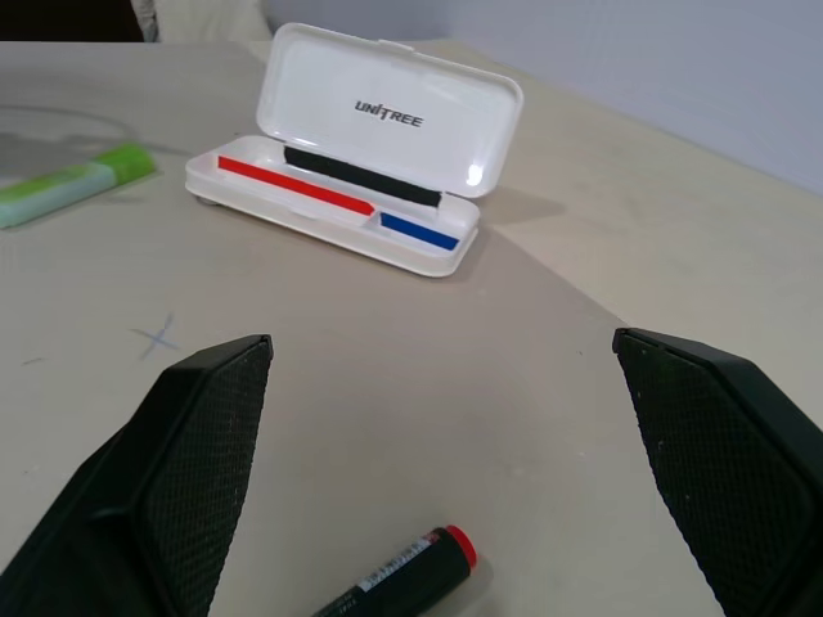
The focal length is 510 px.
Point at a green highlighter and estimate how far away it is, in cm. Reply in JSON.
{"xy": [27, 199], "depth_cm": 31.2}
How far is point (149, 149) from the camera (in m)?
0.425
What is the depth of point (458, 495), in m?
0.210
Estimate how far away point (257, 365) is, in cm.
9.4
